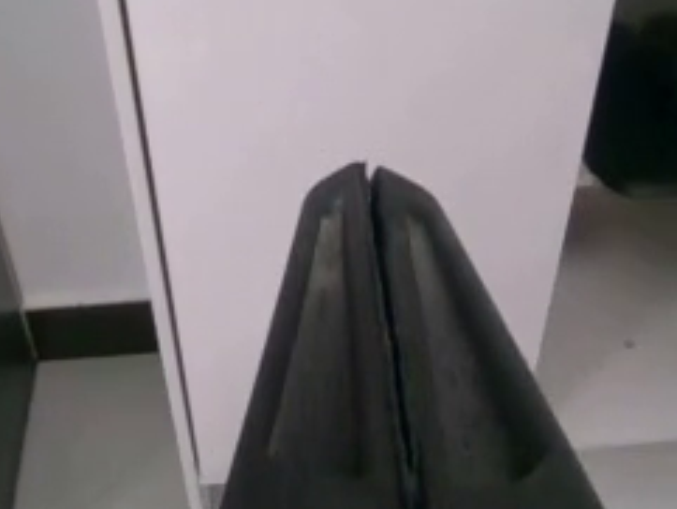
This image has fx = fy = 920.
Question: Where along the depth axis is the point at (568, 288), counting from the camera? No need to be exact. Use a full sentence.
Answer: The distance between the lens and the point at (568, 288) is 87 cm.

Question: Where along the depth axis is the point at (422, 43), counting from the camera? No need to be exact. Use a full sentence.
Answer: The distance between the lens and the point at (422, 43) is 49 cm.

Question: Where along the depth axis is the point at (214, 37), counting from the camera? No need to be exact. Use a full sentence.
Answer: The distance between the lens and the point at (214, 37) is 47 cm.

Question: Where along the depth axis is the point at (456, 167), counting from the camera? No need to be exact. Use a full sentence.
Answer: The distance between the lens and the point at (456, 167) is 55 cm.

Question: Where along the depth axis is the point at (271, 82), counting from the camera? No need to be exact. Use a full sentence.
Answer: The distance between the lens and the point at (271, 82) is 50 cm.

